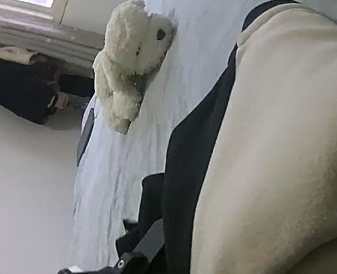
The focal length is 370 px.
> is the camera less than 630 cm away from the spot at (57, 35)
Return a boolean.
True
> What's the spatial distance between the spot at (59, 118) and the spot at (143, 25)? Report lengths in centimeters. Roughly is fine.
240 cm.
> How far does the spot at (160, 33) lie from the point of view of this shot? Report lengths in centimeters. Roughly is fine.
66 cm.
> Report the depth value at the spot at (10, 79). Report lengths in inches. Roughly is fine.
100 in.
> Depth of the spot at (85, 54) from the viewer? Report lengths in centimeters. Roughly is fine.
274 cm.
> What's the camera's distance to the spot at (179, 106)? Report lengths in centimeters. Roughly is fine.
49 cm.
